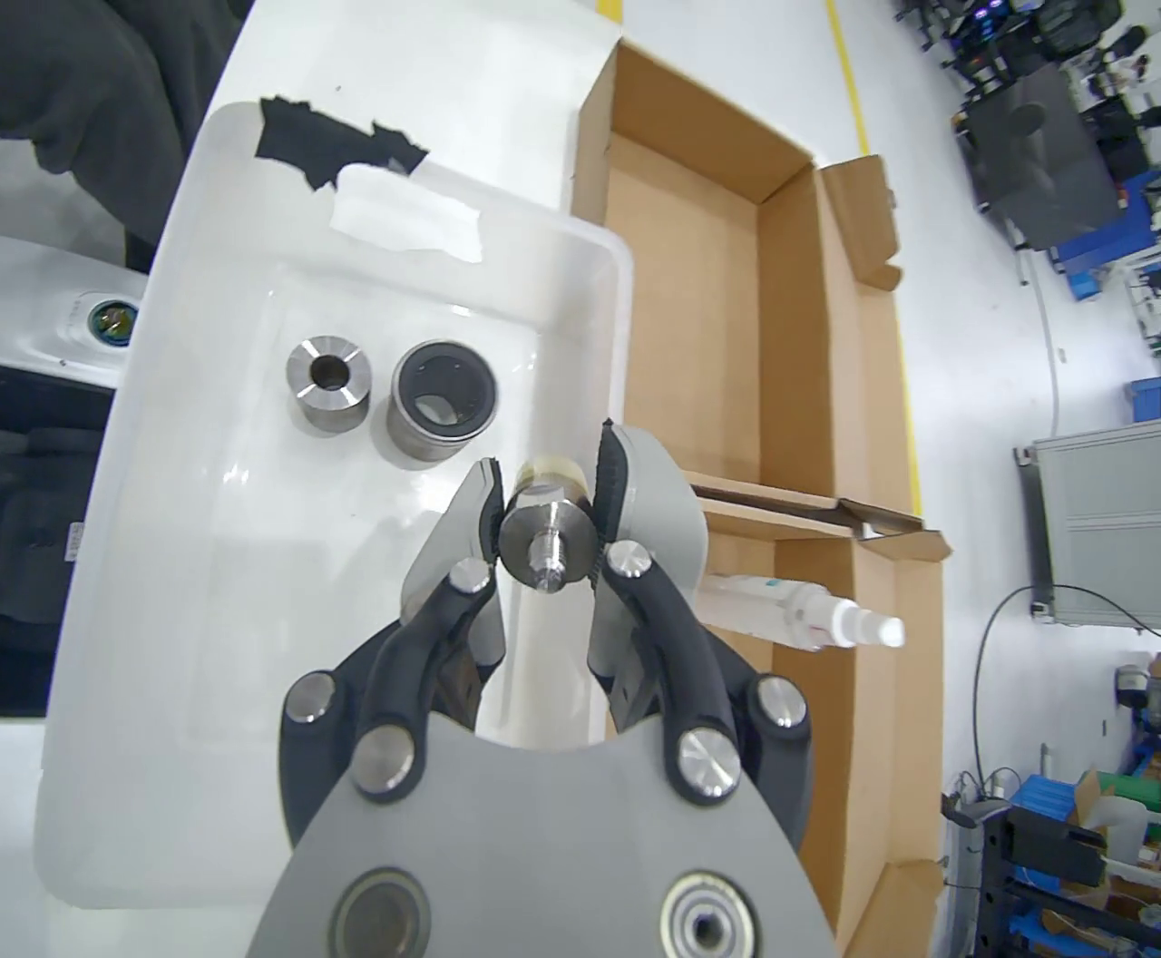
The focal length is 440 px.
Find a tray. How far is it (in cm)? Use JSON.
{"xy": [617, 264], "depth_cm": 23.5}
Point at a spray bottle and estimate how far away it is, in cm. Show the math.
Position in the image: (798, 618)
Opposite edges: (794, 647), (806, 582)
Span in pixels = sqrt((806 - 794)**2 + (647 - 582)**2) = 66 px
Actual span ~ 4.0 cm
Distance = focal length * actual span / span in pixels = 440 * 4.0 / 66 = 26.7 cm
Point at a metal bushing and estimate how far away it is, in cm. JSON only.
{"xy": [328, 382], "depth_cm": 22.2}
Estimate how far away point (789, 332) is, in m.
0.385
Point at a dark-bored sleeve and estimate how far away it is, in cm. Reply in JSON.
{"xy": [444, 399], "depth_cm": 24.5}
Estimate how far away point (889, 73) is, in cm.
239.1
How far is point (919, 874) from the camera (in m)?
0.389
